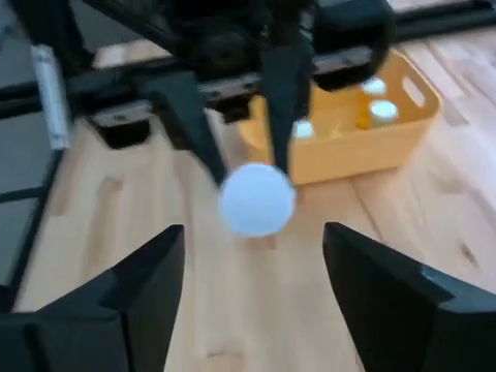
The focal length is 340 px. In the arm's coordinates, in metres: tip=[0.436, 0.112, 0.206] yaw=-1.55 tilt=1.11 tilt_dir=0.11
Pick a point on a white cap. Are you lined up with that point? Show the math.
White cap: at (257, 192)
Where the gripper would land if it went straight down: below the picture
Gap right in the picture ≈ 0.000 m
Gap up in the picture ≈ 0.019 m
Picture right, in the arm's axes = (cos(yaw), sin(yaw)) = (cos(-1.55), sin(-1.55)) = (0.021, -1.000)
Picture up, in the arm's axes = (-sin(yaw), cos(yaw)) = (1.000, 0.021)
Move = gap right · picture right + gap up · picture up = 0.000 · (0.021, -1.000) + 0.019 · (1.000, 0.021) = (0.019, 0.000) m
Goal = tip + move = (0.436, 0.112) + (0.019, 0.000) = (0.455, 0.112) m
Distance to move = √(0.019² + 0.000²) = 0.019 m
Lined up (within 0.02 m)? 0.019 < 0.02, so yes
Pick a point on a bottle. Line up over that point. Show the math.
Bottle: at (379, 91)
Where the gripper would land if it went straight down: below the picture
Gap right in the picture ≈ 0.135 m
Gap up in the picture ≈ 0.273 m
Picture right, in the arm's axes = (cos(yaw), sin(yaw)) = (cos(-1.55), sin(-1.55)) = (0.021, -1.000)
Picture up, in the arm's axes = (-sin(yaw), cos(yaw)) = (1.000, 0.021)
Move = gap right · picture right + gap up · picture up = 0.135 · (0.021, -1.000) + 0.273 · (1.000, 0.021) = (0.276, -0.129) m
Goal = tip + move = (0.436, 0.112) + (0.276, -0.129) = (0.712, -0.017) m
Distance to move = √(0.276² + (-0.129)²) = 0.305 m
Lined up already (within 0.02 m)? 0.305 ≥ 0.02, so no
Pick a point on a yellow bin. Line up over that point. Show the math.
Yellow bin: at (347, 150)
Where the gripper would land if it went straight down: below the picture
Gap right in the picture ≈ 0.080 m
Gap up in the picture ≈ 0.189 m
Picture right, in the arm's axes = (cos(yaw), sin(yaw)) = (cos(-1.55), sin(-1.55)) = (0.021, -1.000)
Picture up, in the arm's axes = (-sin(yaw), cos(yaw)) = (1.000, 0.021)
Move = gap right · picture right + gap up · picture up = 0.080 · (0.021, -1.000) + 0.189 · (1.000, 0.021) = (0.191, -0.076) m
Goal = tip + move = (0.436, 0.112) + (0.191, -0.076) = (0.627, 0.036) m
Distance to move = √(0.191² + (-0.076)²) = 0.206 m
Lined up already (within 0.02 m)? 0.206 ≥ 0.02, so no
